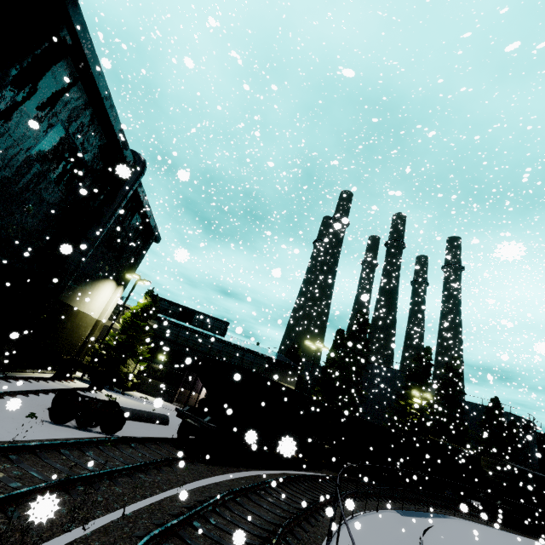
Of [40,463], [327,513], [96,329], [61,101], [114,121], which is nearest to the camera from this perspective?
[327,513]

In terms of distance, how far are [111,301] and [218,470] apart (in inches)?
829

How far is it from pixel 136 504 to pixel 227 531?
2.49 metres

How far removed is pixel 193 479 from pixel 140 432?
5403 mm

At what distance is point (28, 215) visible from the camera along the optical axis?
14.6 meters

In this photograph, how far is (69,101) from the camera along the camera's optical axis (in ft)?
47.3

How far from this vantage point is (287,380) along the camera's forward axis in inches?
1230

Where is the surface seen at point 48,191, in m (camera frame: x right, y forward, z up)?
(-12.54, 15.28, 4.56)

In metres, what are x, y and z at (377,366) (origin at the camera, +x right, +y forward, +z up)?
(16.52, 42.81, -14.78)

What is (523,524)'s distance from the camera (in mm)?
23859

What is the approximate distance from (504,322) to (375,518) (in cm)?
1141

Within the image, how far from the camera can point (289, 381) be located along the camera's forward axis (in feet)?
102

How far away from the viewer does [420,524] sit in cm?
1641

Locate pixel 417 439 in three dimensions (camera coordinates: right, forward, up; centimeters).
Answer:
(1479, 2775, -1704)

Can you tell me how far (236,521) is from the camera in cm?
779

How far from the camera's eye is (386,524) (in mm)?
13125

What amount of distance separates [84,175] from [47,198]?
10.2 feet

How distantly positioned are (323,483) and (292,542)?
33.1 feet

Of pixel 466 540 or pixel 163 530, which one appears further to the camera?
pixel 466 540

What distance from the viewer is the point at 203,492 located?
30.0 feet

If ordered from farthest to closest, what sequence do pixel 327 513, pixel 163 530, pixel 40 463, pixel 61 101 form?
pixel 61 101 > pixel 40 463 > pixel 163 530 > pixel 327 513

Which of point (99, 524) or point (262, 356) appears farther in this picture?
point (262, 356)

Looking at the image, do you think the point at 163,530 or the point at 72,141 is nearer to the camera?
the point at 163,530
